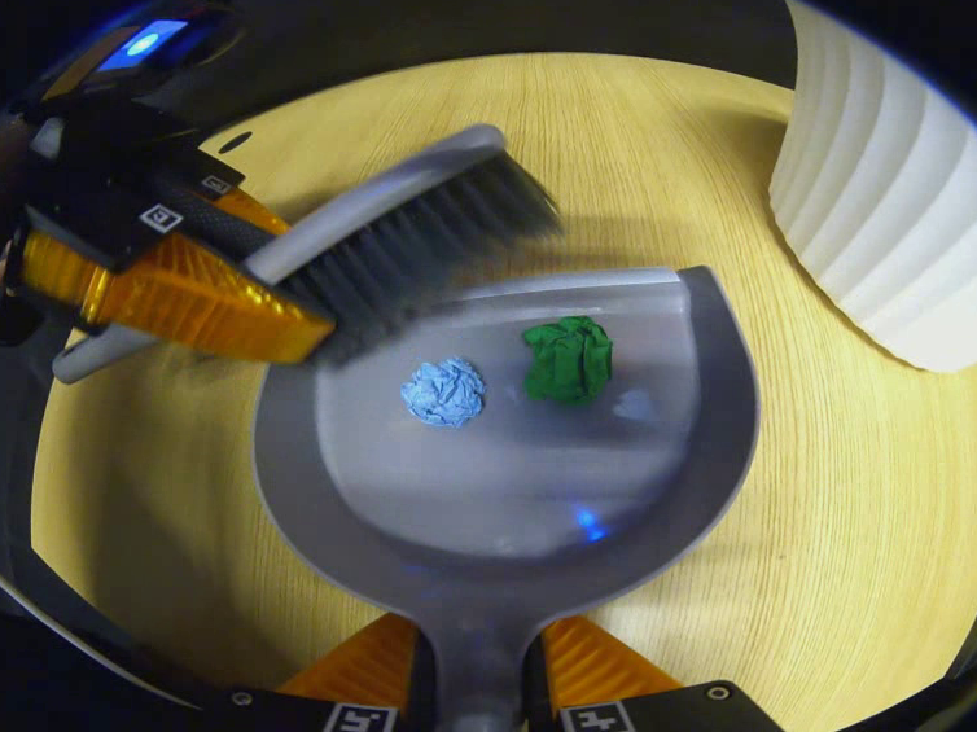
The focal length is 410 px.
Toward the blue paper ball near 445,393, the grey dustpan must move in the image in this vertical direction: up.
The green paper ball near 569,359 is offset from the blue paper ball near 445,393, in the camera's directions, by 51mm right, 15mm up and 14mm back.
